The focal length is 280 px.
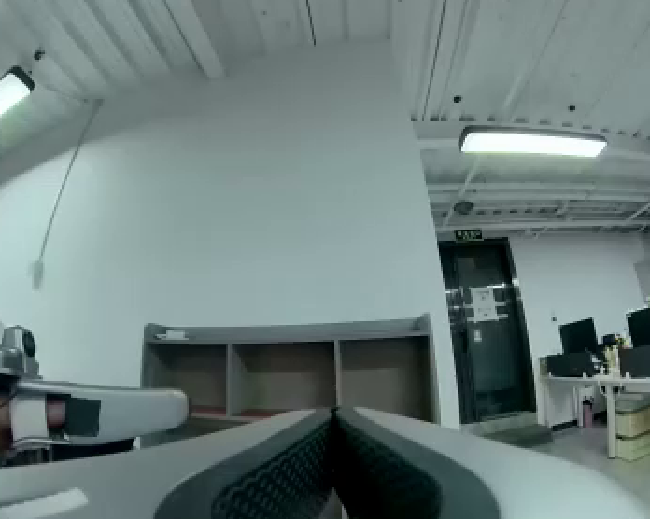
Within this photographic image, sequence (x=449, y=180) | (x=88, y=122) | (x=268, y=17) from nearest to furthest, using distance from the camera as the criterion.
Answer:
(x=268, y=17), (x=88, y=122), (x=449, y=180)

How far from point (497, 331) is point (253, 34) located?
3963 mm

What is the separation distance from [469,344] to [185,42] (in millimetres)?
4067

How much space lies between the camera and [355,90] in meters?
1.231

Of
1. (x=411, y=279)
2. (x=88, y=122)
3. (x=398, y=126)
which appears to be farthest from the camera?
(x=88, y=122)

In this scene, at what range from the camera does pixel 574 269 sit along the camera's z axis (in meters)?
3.240

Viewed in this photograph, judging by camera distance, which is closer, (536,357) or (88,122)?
(88,122)

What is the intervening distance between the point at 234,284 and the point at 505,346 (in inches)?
141.99

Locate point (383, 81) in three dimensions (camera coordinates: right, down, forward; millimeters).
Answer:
(281, -876, 1238)

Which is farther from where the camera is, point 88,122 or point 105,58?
point 88,122

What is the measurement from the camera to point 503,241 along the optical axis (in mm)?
3592

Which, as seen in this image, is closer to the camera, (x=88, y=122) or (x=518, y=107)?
(x=88, y=122)

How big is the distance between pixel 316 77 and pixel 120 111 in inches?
50.43

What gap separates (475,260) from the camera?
3613 millimetres

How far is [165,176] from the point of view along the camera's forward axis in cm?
118.8

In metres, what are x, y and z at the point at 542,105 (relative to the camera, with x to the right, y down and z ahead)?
(1.693, -1.235, 1.721)

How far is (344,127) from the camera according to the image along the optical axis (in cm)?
114.5

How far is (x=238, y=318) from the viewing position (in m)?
0.908

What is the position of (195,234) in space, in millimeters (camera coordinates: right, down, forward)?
(-508, -101, 1049)

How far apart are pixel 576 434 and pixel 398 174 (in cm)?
394.5

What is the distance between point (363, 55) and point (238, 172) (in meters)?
0.959

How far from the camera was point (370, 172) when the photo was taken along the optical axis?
1.047m

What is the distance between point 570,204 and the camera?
9.657 ft
